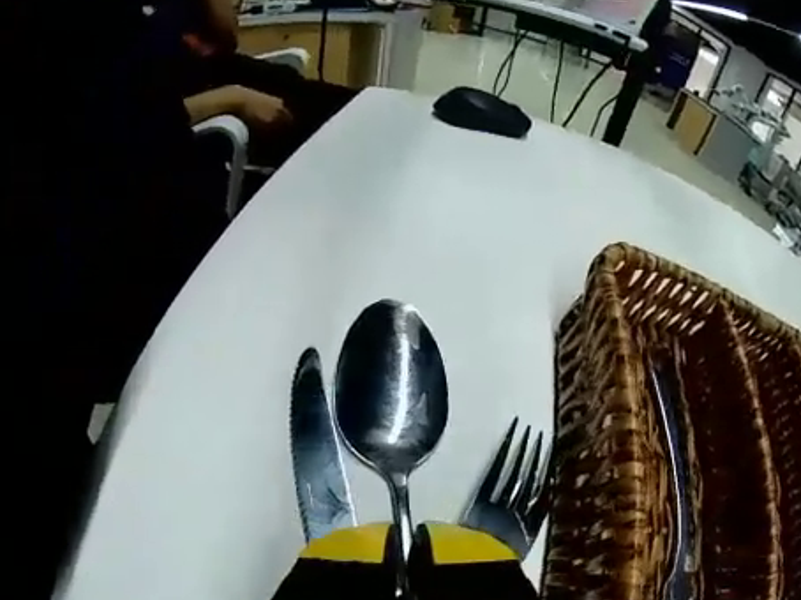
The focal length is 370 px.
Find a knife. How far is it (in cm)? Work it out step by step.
Position in the image: (316, 456)
Endpoints: (291, 448), (338, 438)
Apparent size = √((338 − 291)² + (448 − 438)²) = 48 px
Real size ≈ 1.9 cm
Depth = focal length × real size / apparent size = 370 × 1.9 / 48 = 14.6 cm
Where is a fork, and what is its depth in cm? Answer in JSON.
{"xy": [514, 489], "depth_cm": 13.2}
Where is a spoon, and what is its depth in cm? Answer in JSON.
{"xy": [387, 405], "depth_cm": 13.7}
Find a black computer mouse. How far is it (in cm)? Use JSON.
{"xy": [482, 112], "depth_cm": 30.1}
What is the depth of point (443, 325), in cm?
17.8
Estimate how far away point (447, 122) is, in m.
0.318
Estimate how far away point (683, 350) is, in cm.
16.9
